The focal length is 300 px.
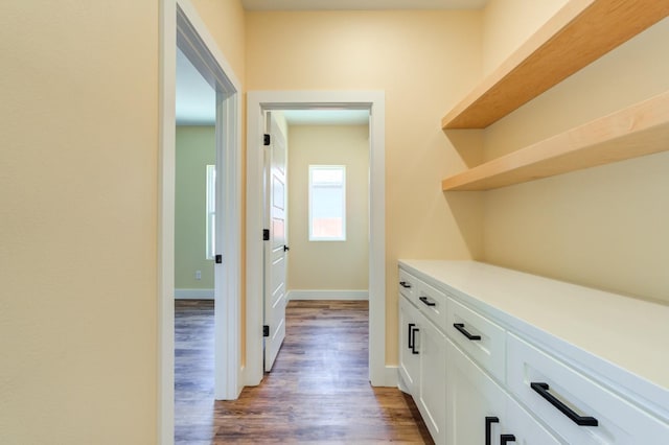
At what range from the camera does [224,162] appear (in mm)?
1983

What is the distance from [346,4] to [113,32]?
5.83ft

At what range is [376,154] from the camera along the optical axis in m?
2.19

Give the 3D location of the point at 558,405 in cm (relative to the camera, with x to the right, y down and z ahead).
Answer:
(50, 41, 68)

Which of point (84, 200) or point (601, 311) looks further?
point (601, 311)

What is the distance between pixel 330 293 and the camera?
4.59 metres

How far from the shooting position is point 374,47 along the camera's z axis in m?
2.20

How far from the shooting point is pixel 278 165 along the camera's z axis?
2766 mm

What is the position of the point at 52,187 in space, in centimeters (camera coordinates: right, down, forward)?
(-63, -8, 68)

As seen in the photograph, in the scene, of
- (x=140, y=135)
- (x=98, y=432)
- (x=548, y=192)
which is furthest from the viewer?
(x=548, y=192)

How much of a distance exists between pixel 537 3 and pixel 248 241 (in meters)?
2.21

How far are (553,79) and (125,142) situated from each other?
6.09 feet

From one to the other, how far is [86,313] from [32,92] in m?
0.52

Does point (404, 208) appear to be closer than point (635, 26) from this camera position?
No

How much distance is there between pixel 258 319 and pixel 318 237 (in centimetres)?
259

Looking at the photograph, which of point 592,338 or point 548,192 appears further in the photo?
point 548,192

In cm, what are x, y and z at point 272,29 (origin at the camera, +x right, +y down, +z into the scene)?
(-45, -140, 221)

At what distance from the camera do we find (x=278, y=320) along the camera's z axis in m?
2.70

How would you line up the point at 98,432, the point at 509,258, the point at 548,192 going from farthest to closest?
the point at 509,258 > the point at 548,192 > the point at 98,432

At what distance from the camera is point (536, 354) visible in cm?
77

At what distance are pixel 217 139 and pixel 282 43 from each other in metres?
0.87

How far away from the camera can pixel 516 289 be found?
3.96 feet

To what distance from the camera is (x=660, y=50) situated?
104 centimetres
